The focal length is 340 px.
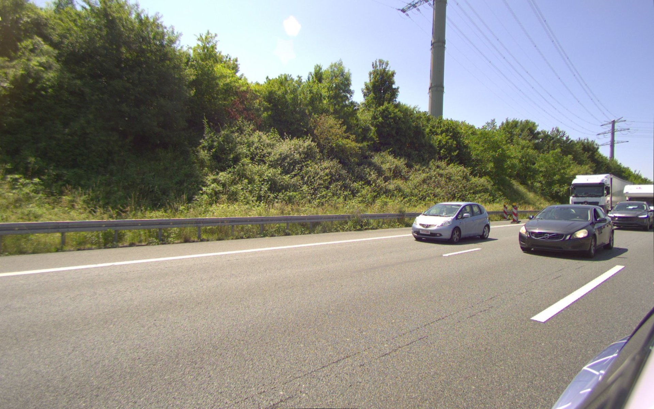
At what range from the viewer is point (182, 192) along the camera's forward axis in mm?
16364

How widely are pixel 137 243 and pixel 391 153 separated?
27.5 m

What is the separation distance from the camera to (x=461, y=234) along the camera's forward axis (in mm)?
12408

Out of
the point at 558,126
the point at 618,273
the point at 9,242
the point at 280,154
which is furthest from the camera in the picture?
the point at 558,126

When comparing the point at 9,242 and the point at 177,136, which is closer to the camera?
the point at 9,242

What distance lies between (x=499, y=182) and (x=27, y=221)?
43698 millimetres

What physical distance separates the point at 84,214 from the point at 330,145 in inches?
680

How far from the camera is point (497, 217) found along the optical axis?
28.2 m

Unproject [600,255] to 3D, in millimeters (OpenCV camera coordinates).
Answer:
(7712, 1471, 9373)

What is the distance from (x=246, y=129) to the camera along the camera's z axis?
22832 millimetres

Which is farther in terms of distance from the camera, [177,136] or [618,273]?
[177,136]

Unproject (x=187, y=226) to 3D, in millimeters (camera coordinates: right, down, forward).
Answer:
(-4815, 882, 12034)

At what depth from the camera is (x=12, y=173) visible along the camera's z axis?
12784 mm

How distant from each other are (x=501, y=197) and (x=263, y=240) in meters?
31.2

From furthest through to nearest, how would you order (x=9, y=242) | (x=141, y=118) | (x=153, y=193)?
1. (x=141, y=118)
2. (x=153, y=193)
3. (x=9, y=242)

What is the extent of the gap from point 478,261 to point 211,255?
681cm

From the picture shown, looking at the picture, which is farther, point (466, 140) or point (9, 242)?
point (466, 140)

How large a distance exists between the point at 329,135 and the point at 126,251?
20.1 meters

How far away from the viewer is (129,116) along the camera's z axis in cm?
1672

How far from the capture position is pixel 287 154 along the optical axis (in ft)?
71.0

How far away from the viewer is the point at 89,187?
13666 mm

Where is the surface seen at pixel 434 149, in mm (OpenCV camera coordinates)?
(12642, -5560, 38216)

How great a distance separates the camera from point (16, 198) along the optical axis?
11.4 metres
